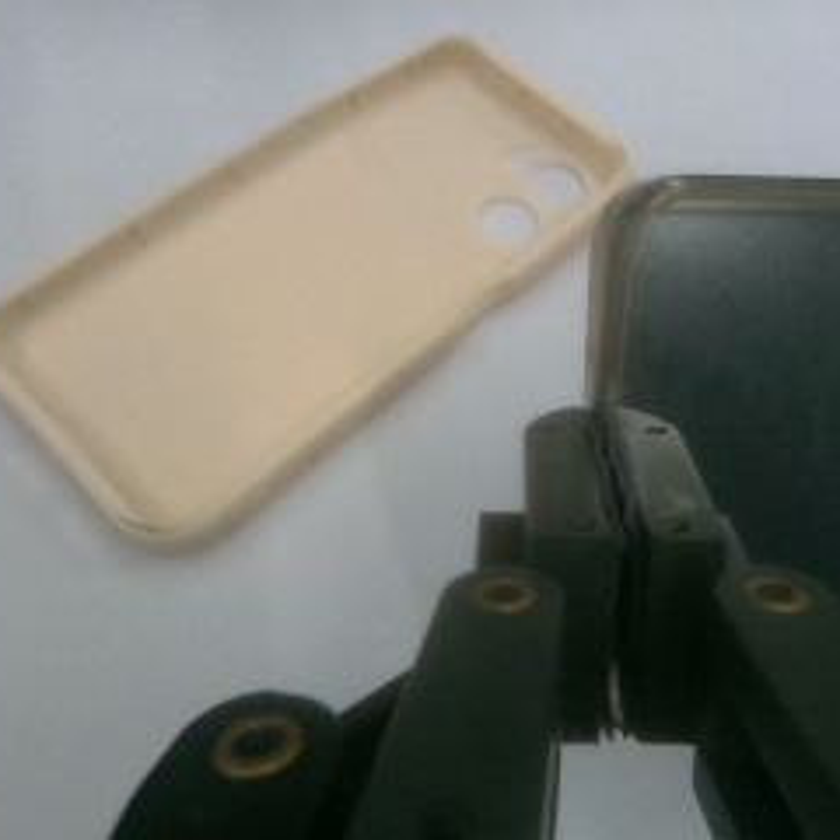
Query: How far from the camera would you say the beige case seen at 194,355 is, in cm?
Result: 19.2 centimeters.
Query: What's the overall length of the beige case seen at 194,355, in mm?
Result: 169 millimeters.
